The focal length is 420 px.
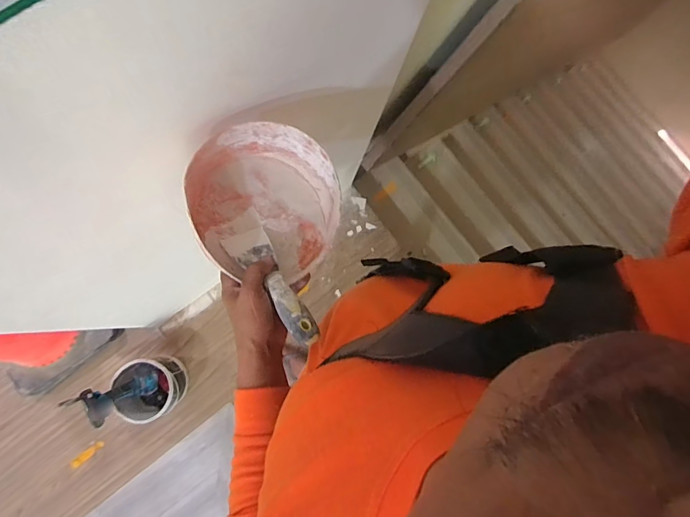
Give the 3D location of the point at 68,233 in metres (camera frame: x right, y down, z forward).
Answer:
(-0.694, -0.063, 1.011)

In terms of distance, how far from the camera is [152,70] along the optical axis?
3.625ft

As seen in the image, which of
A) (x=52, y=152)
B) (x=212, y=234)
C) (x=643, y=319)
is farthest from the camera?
(x=52, y=152)

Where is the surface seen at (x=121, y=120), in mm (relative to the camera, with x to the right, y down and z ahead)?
(-604, -371, 1095)

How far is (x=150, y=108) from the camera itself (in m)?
1.152

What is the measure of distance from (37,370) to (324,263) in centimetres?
95.3

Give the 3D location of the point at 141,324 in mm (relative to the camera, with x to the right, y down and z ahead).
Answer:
(-623, 203, 1251)

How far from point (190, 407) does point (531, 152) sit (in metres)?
2.155

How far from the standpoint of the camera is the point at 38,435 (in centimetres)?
125.9

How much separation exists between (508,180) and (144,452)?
191.9 cm

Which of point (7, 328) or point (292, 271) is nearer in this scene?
point (292, 271)

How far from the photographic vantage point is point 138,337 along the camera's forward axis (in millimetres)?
1331

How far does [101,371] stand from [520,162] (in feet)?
7.209

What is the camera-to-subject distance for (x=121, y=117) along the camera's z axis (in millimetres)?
1095

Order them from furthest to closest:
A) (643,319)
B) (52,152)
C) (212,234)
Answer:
1. (52,152)
2. (212,234)
3. (643,319)

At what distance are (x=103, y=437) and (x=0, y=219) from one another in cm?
80.3

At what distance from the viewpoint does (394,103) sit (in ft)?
3.551

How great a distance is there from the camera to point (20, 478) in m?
1.251

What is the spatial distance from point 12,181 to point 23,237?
12.2cm

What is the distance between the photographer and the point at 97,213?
1.088 meters

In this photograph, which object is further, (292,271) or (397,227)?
(397,227)

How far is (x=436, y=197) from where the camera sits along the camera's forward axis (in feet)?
5.936

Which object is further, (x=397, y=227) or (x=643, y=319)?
(x=397, y=227)
